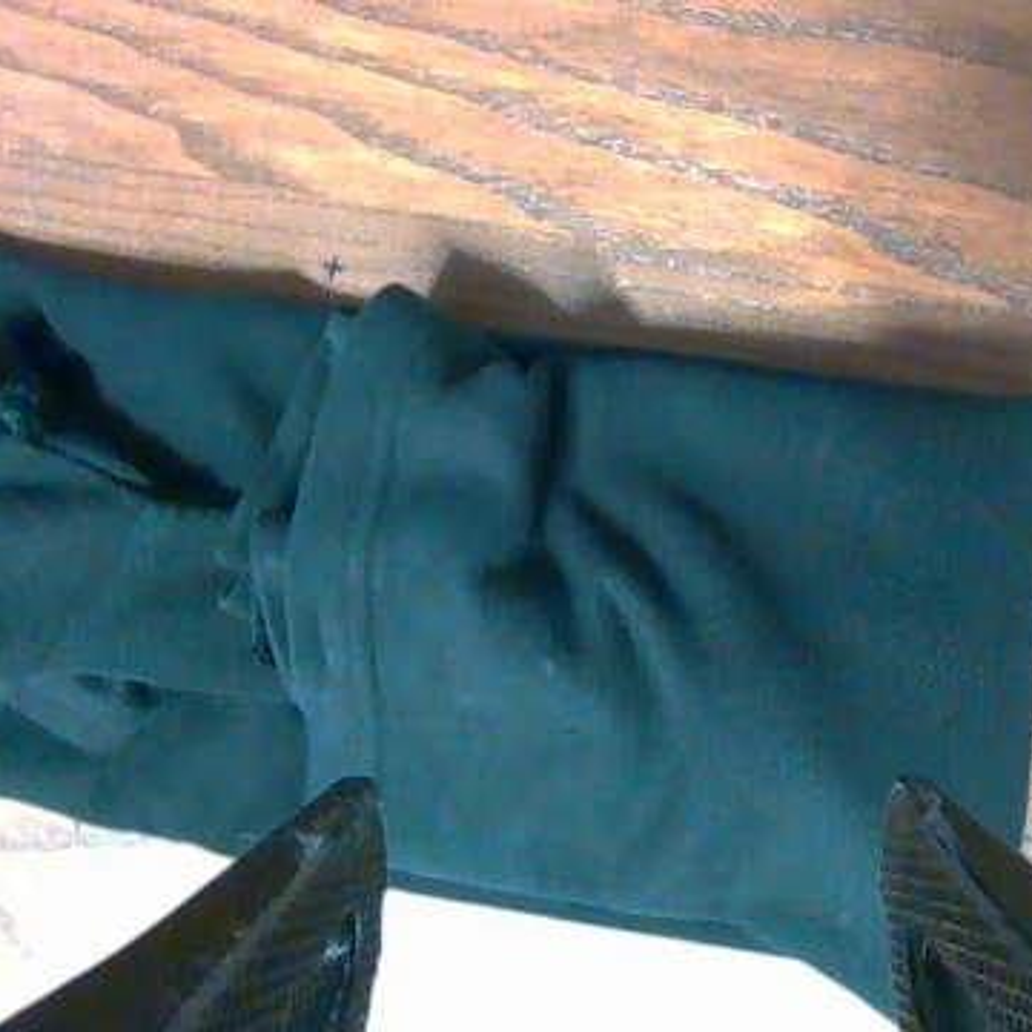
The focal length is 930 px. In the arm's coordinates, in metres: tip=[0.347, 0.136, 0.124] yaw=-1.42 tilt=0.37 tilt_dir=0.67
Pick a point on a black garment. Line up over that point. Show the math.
Black garment: at (629, 589)
Going straight down, the gripper lands at: (735, 609)
Error right in the image ≈ -0.025 m
Error up in the image ≈ 0.005 m
Image right, in the arm's axes = (cos(yaw), sin(yaw)) = (cos(-1.42), sin(-1.42)) = (0.150, -0.989)
Image up, in the arm's axes = (-sin(yaw), cos(yaw)) = (0.989, 0.150)
Move = error right × image right + error up × image up = -0.025 × (0.150, -0.989) + 0.005 × (0.989, 0.150) = (0.001, 0.025) m
Target = tip + move = (0.347, 0.136) + (0.001, 0.025) = (0.348, 0.161) m
Distance to move = √(0.001² + 0.025²) = 0.025 m
Lined up to begin with (within 0.02 m)? 0.025 ≥ 0.02, so no
